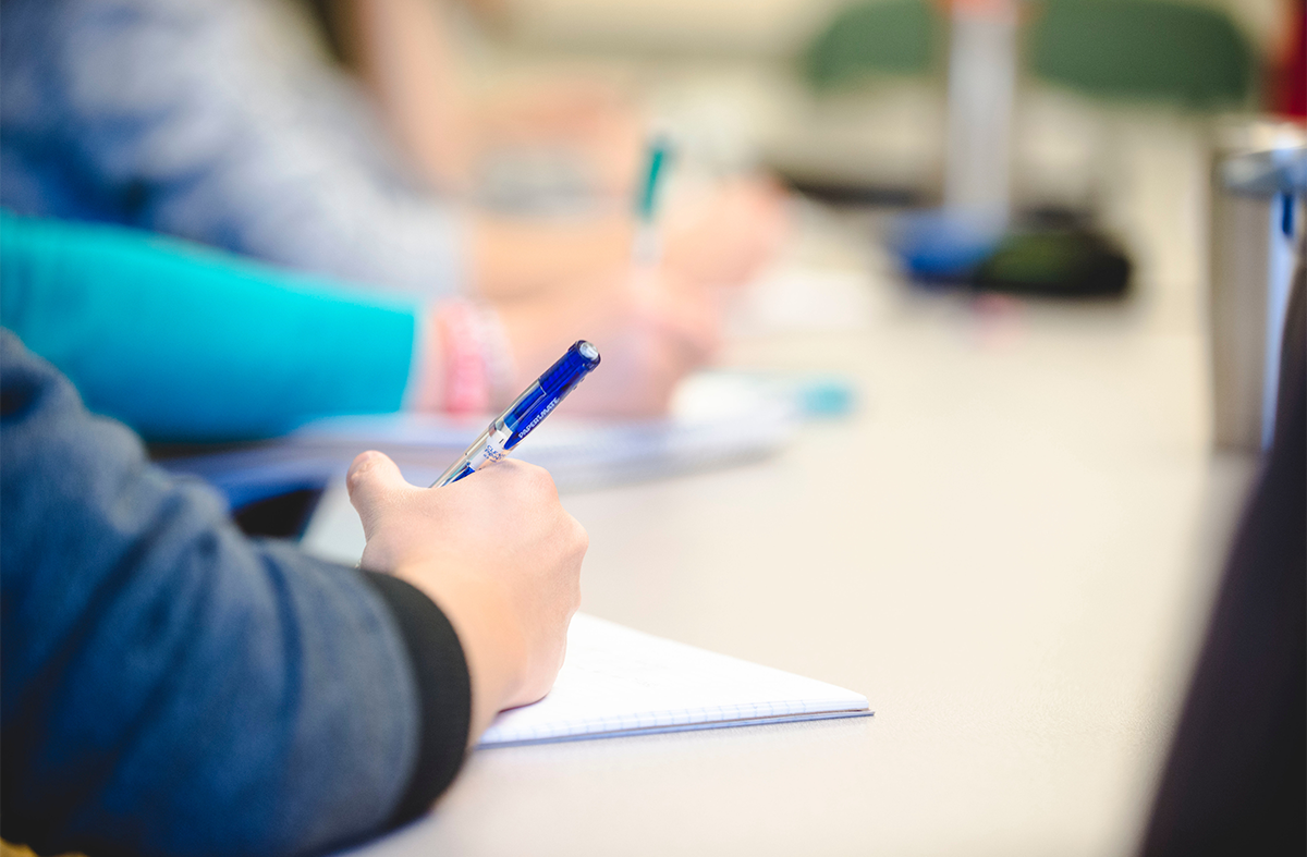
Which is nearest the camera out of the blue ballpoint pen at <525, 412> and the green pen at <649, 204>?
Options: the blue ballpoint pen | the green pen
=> the blue ballpoint pen
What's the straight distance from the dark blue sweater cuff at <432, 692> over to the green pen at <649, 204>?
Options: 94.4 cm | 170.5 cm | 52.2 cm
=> 52.2 cm
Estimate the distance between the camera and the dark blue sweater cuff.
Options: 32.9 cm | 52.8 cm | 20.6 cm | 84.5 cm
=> 52.8 cm
